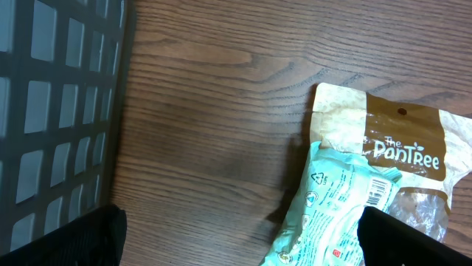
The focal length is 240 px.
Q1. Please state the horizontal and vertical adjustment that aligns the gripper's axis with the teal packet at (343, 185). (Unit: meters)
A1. Right by 0.081 m, down by 0.042 m.

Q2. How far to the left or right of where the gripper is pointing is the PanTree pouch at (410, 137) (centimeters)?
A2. Right by 14.4 cm.

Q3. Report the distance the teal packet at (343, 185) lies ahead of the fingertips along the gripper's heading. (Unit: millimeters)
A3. 74 mm.

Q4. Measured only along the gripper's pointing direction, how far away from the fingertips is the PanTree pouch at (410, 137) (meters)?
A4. 0.104 m.

